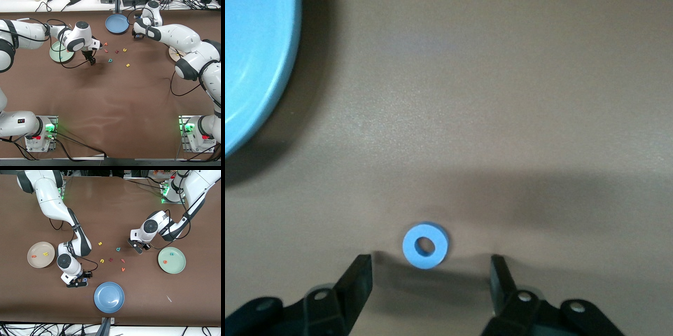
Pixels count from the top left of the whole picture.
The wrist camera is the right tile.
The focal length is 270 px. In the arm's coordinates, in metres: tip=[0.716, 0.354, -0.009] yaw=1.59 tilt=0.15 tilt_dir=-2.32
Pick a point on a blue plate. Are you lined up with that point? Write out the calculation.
Blue plate: at (252, 63)
Where the gripper would land: (433, 267)
Gap right in the image ~ -0.096 m
Gap up in the image ~ 0.121 m
Image right, in the arm's axes = (cos(yaw), sin(yaw)) = (cos(1.59), sin(1.59)) = (-0.019, 1.000)
Image up, in the arm's axes = (-sin(yaw), cos(yaw)) = (-1.000, -0.019)
Move = gap right * image right + gap up * image up = -0.096 * (-0.019, 1.000) + 0.121 * (-1.000, -0.019) = (-0.119, -0.098) m
New position = tip + move = (0.716, 0.354) + (-0.119, -0.098) = (0.597, 0.256) m
Length of the move = sqrt((-0.119)**2 + (-0.098)**2) = 0.154 m
Lined up (within 0.02 m)? 0.154 >= 0.02, so no
